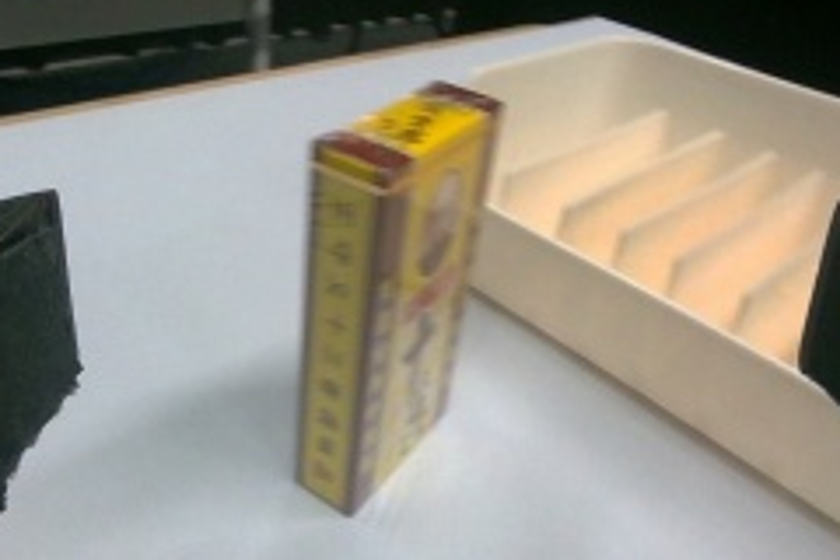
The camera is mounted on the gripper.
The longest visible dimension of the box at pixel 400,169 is 12.6 cm.
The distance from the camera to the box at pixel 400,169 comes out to 17.8 cm.
